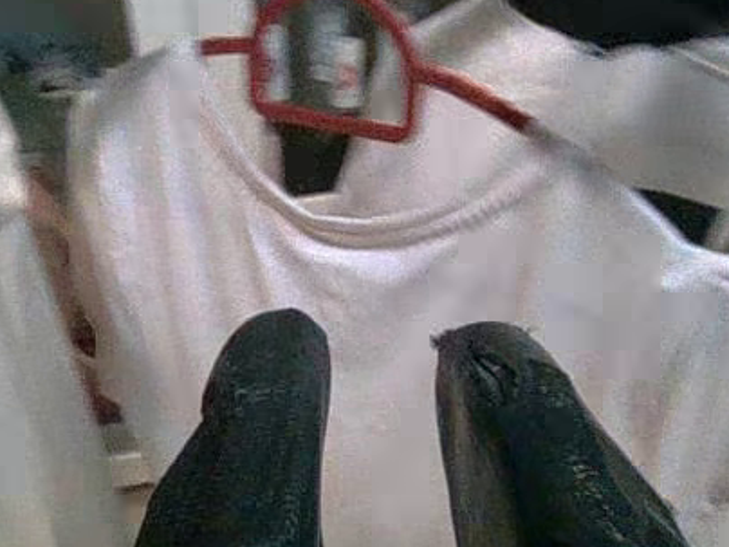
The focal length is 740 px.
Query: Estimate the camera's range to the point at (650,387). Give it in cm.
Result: 29.1 cm
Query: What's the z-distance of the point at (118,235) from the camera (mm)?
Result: 400 mm
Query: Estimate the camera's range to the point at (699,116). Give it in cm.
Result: 38.5 cm
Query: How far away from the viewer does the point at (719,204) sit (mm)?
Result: 404 mm
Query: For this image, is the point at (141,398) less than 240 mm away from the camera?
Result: no
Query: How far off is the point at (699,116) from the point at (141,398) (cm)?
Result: 35.8 cm
